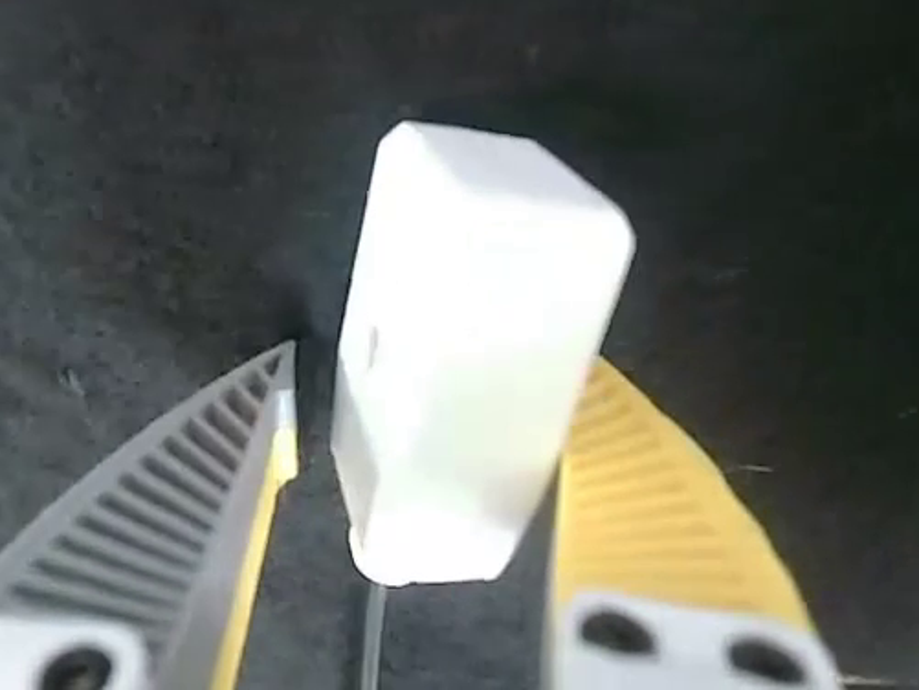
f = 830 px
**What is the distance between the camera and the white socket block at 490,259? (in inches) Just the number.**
3.1

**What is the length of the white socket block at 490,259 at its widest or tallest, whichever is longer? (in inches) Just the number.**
2.1

